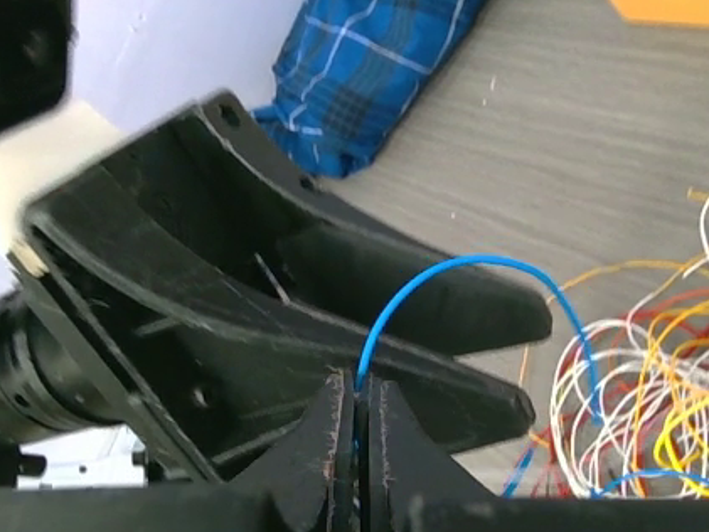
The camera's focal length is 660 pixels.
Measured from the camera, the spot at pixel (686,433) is 37.3cm away.
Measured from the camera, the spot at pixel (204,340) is 16.6cm away.
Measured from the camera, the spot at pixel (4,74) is 16.8cm away.
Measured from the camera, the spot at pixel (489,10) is 59.2cm away.
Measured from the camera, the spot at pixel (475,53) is 58.9cm away.
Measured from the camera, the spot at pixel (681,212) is 42.4cm away.
